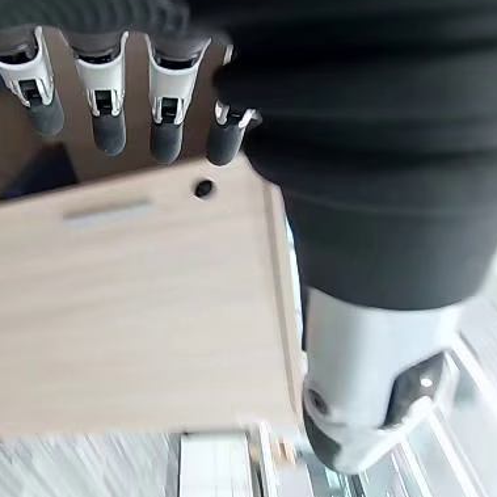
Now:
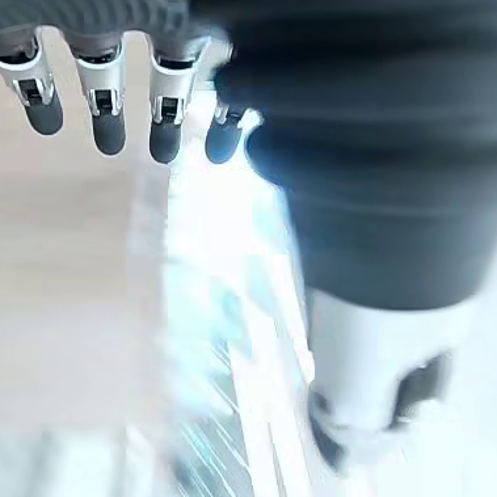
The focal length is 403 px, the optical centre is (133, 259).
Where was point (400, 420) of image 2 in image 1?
on the gripper
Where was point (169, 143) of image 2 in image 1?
on the gripper
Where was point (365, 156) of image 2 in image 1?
on the gripper
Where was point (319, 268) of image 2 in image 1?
on the gripper
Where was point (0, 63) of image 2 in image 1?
on the gripper
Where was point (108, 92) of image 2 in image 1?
on the gripper
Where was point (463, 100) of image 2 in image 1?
on the gripper
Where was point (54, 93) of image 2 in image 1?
on the gripper
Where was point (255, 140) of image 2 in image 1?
on the gripper
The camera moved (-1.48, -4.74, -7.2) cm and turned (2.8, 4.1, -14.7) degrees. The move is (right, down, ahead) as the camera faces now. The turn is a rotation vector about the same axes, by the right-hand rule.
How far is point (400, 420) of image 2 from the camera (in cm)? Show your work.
Same point in image 1: it moves with the camera, so can't triangulate
Depth by eye: about 7.1 cm
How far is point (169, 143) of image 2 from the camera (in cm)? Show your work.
Same point in image 1: it moves with the camera, so can't triangulate
Depth by eye: about 18.7 cm
